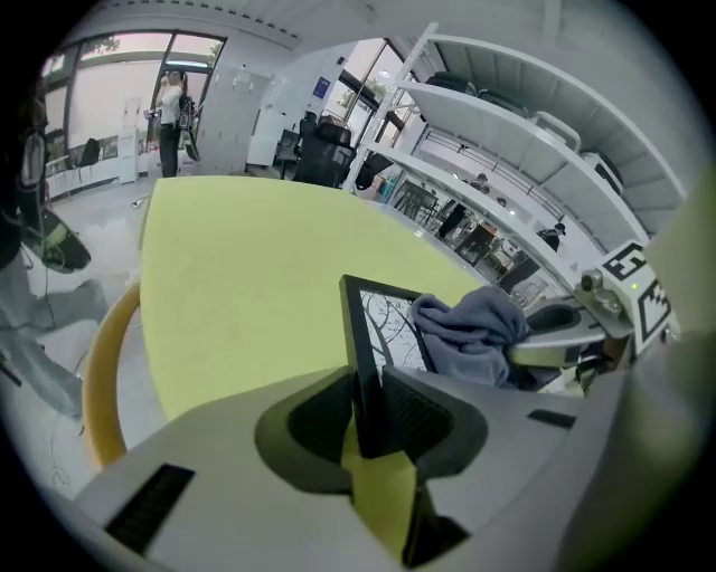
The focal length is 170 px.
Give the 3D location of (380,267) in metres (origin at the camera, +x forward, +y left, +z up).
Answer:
(0.263, -0.031, 0.030)

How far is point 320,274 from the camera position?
0.187 m

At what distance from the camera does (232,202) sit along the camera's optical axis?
0.713 ft

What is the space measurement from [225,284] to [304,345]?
8.7 cm

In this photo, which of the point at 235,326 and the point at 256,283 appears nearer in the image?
the point at 235,326

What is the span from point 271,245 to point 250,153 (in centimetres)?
356.4

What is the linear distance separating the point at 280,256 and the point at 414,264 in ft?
0.840

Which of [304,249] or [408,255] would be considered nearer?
[304,249]

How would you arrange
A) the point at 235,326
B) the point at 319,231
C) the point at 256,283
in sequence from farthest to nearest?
the point at 319,231 → the point at 256,283 → the point at 235,326

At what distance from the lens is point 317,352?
0.118 meters

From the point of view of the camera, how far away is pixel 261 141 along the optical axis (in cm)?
215.6

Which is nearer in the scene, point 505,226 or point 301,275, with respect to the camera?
point 301,275

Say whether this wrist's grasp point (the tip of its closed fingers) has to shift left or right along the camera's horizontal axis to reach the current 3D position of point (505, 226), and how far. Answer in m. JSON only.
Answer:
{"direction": "right", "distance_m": 0.663}

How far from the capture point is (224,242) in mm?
151

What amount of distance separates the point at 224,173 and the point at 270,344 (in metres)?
3.671

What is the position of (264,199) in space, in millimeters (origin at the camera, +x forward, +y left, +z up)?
(273, 182, 165)

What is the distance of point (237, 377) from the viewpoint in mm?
80

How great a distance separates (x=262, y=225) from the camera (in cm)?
20.8

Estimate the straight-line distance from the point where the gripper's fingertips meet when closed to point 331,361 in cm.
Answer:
3.1

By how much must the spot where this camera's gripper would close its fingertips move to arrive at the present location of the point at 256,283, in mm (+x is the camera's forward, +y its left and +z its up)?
(28, 102, 56)

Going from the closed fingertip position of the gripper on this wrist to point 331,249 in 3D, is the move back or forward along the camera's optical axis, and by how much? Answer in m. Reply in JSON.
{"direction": "forward", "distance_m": 0.129}

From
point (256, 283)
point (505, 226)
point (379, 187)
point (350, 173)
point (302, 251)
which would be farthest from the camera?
point (379, 187)

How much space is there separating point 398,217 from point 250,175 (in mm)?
2793

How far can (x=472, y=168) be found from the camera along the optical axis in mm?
3951

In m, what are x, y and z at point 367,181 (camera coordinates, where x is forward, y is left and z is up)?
(2.219, -0.092, 1.531)

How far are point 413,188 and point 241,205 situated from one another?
4.078 meters

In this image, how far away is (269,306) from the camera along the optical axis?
0.418 feet
